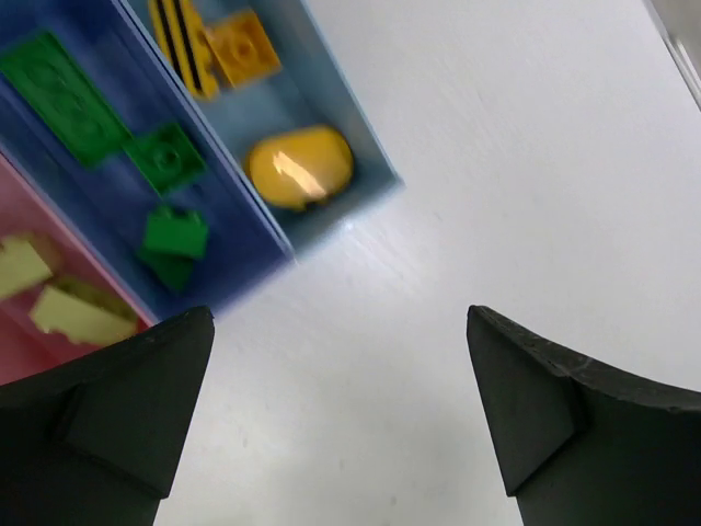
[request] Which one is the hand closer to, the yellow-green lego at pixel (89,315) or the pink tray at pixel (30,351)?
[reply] yellow-green lego
